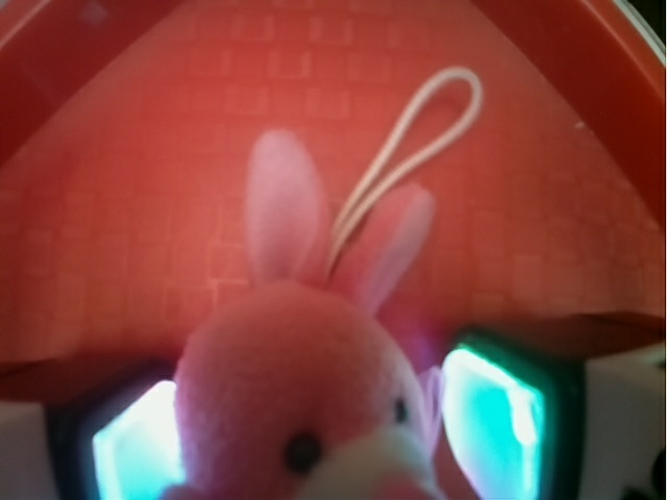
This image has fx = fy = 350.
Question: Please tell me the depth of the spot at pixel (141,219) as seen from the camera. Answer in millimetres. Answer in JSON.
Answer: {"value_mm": 76}

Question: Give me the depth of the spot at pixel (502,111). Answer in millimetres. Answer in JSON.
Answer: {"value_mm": 79}

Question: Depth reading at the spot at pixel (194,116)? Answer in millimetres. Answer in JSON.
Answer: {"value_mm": 78}

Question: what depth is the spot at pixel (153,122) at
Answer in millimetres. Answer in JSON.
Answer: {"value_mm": 77}

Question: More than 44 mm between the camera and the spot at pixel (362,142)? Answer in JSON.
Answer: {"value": true}

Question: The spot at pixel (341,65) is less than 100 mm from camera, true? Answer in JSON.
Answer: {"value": true}

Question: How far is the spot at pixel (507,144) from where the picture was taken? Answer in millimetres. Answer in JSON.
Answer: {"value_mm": 79}

